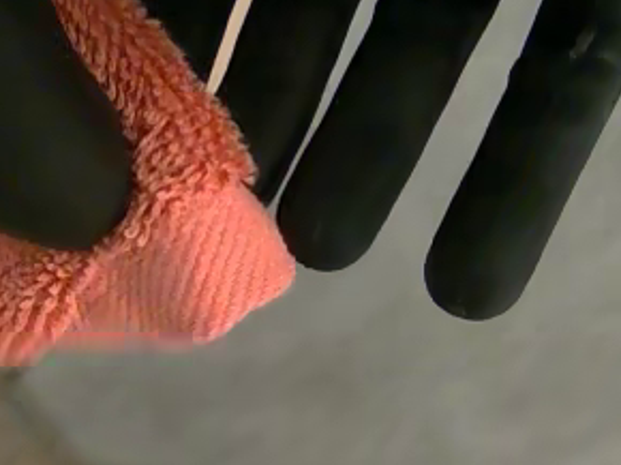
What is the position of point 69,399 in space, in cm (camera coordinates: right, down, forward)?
(-33.8, 23.5, 114.6)

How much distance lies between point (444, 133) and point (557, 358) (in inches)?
11.52

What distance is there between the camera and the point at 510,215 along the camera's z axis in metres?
0.125

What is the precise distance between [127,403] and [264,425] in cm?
19.4

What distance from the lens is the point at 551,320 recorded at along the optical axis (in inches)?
34.26

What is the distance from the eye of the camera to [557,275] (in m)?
0.835

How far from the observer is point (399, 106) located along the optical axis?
0.438 feet

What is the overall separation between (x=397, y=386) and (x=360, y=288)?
0.154 meters

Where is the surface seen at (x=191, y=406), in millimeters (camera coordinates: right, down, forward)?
(-157, 228, 1090)

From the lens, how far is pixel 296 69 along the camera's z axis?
139 mm

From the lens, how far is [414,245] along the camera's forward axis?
848mm

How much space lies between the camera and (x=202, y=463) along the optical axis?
46.09 inches

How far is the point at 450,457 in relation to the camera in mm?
1040

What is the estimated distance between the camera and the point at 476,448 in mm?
1021

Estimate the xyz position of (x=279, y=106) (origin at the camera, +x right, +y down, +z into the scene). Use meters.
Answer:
(-0.005, -0.020, 0.139)

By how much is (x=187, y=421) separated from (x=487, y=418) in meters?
0.390

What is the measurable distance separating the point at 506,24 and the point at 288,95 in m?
0.593
